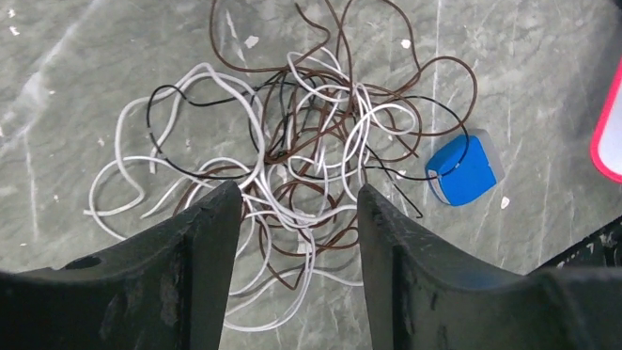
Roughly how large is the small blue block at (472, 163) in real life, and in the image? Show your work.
Real size ≈ 5.5 cm
Edge pixels: (432, 184), (496, 152)
Apparent size = √((496 − 432)² + (184 − 152)²) = 72 px
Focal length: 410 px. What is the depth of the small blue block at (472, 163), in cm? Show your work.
Depth = focal length × real size ÷ apparent size = 410 × 5.5 ÷ 72 = 31.3 cm
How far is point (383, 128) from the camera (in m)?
0.289
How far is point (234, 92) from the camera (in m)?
0.250
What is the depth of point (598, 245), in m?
0.385
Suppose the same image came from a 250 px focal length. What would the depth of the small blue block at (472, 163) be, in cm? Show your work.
Depth = focal length × real size ÷ apparent size = 250 × 5.5 ÷ 72 = 19.1 cm
